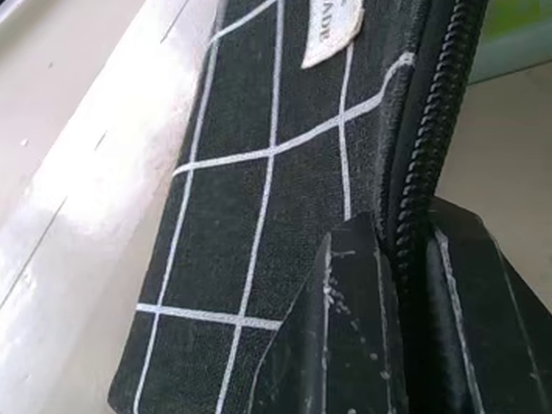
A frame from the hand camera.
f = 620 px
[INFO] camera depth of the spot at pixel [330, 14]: 0.14 m
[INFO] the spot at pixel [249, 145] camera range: 0.17 m
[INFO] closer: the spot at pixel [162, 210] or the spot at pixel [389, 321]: The spot at pixel [389, 321]
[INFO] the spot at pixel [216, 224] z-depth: 0.17 m
